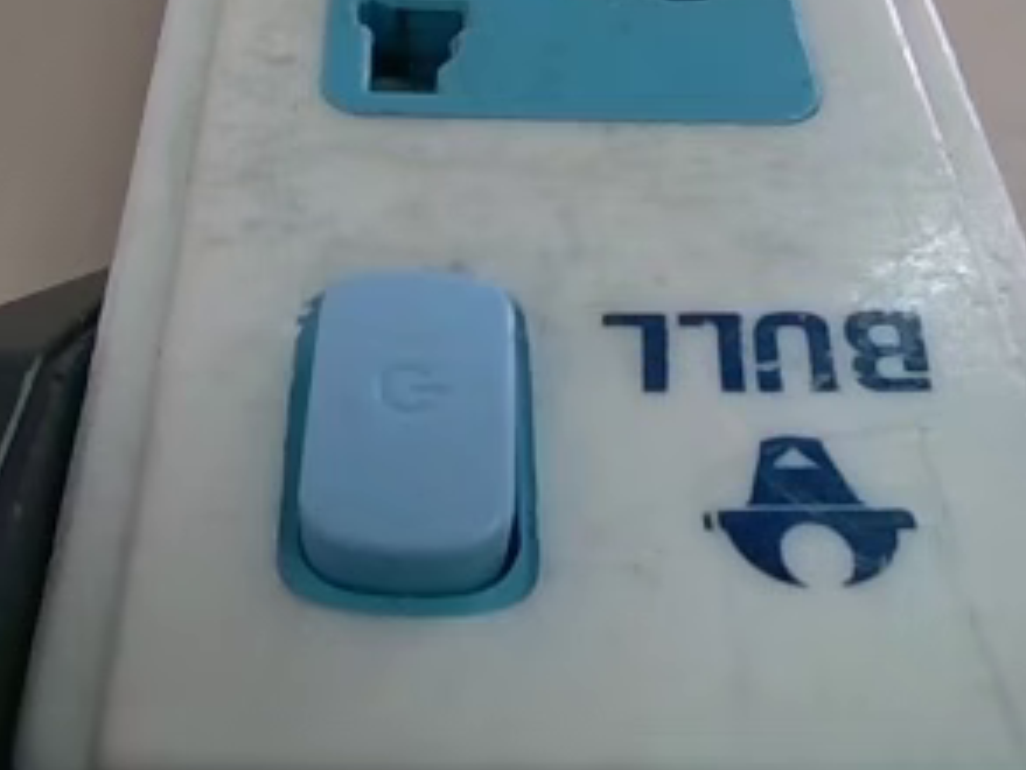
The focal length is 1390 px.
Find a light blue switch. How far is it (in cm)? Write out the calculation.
Position in the image: (414, 362)
Opposite edges: (298, 429), (518, 438)
Size in the image = √((518 - 298)² + (438 - 429)²) = 220 px
True size ≈ 1.1 cm
Distance from the camera = focal length · true size / size in the image = 1390 · 1.1 / 220 = 7.0 cm
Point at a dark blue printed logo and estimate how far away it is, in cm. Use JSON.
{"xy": [803, 484], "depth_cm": 7.1}
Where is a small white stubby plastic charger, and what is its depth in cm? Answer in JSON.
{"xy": [824, 708], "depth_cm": 6.4}
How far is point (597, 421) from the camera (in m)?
0.07
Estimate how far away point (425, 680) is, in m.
0.06
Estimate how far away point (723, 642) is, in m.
0.07
